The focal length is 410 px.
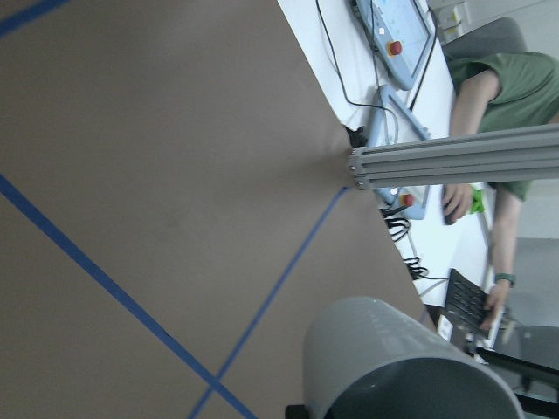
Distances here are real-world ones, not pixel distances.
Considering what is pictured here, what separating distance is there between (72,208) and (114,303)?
0.096 metres

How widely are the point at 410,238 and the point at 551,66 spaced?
0.787 metres

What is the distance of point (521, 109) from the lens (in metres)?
1.347

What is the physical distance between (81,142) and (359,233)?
0.453 metres

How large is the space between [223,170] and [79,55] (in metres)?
0.182

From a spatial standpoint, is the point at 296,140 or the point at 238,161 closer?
the point at 238,161

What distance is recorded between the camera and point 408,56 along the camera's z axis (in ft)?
3.149

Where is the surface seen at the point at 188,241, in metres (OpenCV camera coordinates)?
(-0.098, 0.032, 0.436)

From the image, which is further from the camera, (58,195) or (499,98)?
(499,98)

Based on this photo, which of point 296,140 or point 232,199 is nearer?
point 232,199

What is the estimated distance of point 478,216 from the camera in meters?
1.400

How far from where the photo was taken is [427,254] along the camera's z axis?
1.112 metres

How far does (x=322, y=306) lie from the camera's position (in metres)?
0.606

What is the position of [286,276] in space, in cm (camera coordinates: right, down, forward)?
(0.8, 8.7, 54.8)

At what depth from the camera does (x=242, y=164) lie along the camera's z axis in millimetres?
491

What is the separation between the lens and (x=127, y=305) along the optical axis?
38.7 centimetres

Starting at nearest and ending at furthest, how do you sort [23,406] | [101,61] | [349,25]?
[23,406], [101,61], [349,25]

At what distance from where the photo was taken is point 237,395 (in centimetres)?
48.6

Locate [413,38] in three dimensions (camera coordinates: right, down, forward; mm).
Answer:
(322, -417, 977)

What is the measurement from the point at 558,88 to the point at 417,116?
58.1 centimetres

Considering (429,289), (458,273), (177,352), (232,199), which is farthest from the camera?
(458,273)

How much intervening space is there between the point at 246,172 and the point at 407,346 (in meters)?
0.359

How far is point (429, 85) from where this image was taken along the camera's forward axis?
1101 mm
